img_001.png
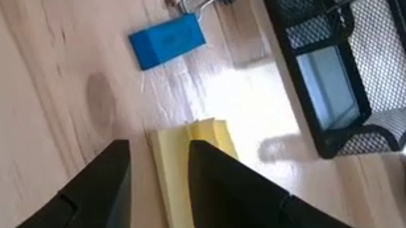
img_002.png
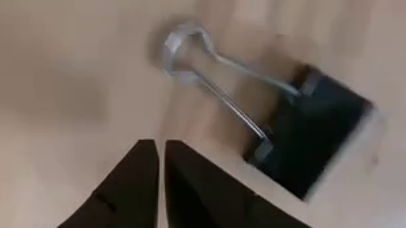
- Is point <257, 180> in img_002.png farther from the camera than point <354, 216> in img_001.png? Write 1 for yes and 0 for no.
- 0
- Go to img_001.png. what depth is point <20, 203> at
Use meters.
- 0.151 meters
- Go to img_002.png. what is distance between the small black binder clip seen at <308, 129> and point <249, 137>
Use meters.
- 0.016 meters
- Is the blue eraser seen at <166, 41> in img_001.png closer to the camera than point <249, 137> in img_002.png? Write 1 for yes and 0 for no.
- 0
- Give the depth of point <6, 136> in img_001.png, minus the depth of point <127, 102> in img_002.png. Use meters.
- 0.038 meters
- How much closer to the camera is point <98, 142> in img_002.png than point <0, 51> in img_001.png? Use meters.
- 0.040 meters
